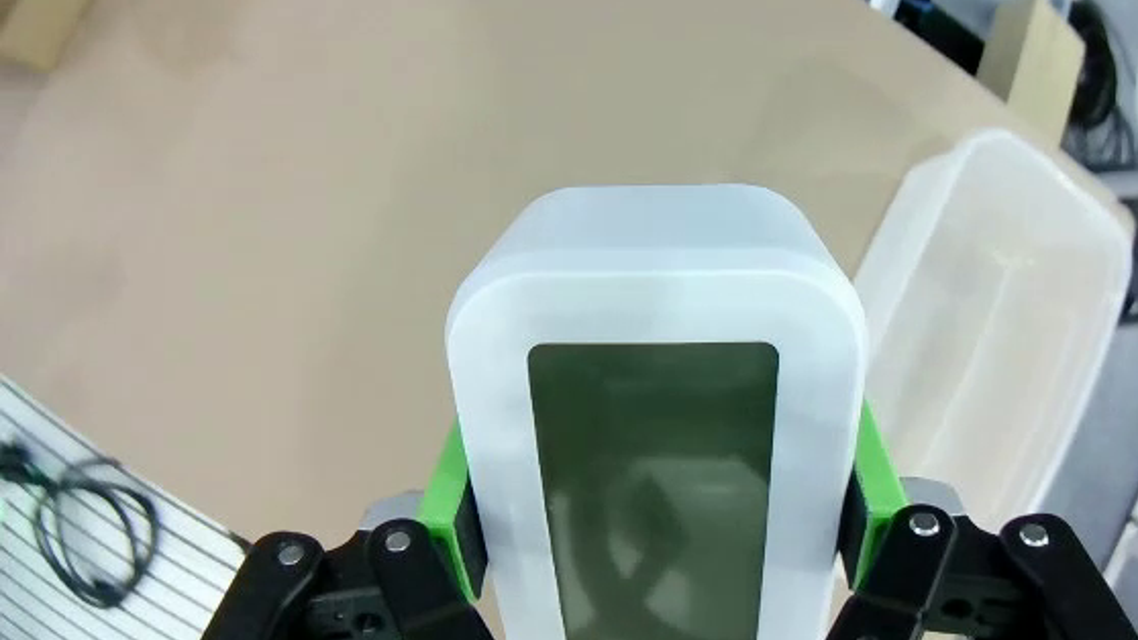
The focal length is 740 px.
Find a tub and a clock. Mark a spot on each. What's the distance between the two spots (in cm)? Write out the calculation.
Tub: at (1010, 304), depth: about 60.4 cm
Clock: at (655, 418), depth: about 10.8 cm
Difference in the image plane: about 32.0 cm
Depth difference = 60.4 - 10.8 = 49.6 cm
Straight-line distance = sqrt(difference in the image plane^2 + depth difference^2) = sqrt(32.0^2 + 49.6^2) = 59.0 cm
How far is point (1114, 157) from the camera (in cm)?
178.2
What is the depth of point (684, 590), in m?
0.117
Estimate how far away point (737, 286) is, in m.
0.101
